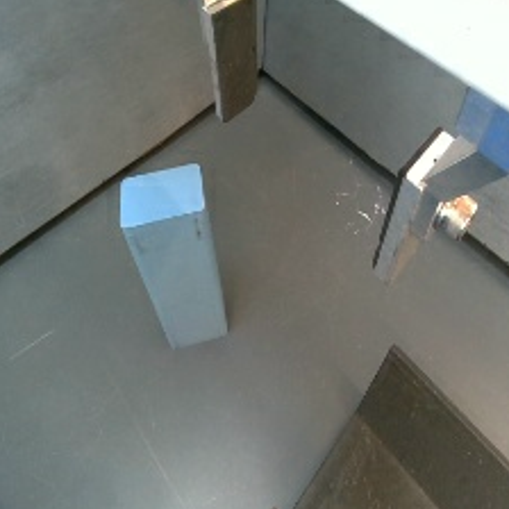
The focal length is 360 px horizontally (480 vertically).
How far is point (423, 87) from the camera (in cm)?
30.4
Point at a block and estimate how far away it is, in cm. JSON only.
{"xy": [167, 228], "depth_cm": 17.5}
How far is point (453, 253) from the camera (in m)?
0.286
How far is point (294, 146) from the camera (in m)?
0.345
